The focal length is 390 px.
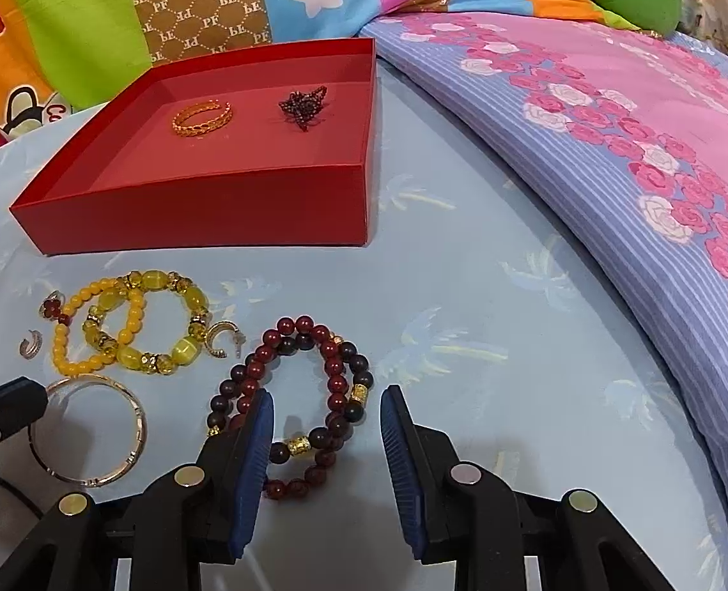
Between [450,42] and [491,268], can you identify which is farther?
[450,42]

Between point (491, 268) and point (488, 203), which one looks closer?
point (491, 268)

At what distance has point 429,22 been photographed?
1.281 ft

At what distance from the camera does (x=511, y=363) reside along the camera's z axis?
0.161m

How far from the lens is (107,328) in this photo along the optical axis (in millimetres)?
182

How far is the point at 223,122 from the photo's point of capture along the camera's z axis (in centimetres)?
31.5

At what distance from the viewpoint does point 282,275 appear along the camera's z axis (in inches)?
7.82

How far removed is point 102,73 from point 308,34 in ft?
0.827

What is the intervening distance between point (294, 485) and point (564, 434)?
4.22 inches

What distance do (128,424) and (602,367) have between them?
21.6 centimetres

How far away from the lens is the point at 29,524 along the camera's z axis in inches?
4.36

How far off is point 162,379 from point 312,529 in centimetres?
9.7

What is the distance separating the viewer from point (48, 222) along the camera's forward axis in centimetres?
19.5

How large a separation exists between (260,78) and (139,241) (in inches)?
9.36

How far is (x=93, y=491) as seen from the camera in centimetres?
12.7

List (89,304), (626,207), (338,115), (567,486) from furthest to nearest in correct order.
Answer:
(338,115) → (89,304) → (626,207) → (567,486)

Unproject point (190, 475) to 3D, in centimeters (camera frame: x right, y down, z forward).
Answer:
(-3.6, 3.8, 7.1)

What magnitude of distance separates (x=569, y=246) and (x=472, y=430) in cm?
12.5

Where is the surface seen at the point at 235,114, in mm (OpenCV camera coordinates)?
(-115, -168, 325)

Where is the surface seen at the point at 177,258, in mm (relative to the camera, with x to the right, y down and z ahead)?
(-107, -22, 210)

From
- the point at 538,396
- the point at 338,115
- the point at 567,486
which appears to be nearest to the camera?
the point at 567,486

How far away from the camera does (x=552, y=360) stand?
6.33 inches
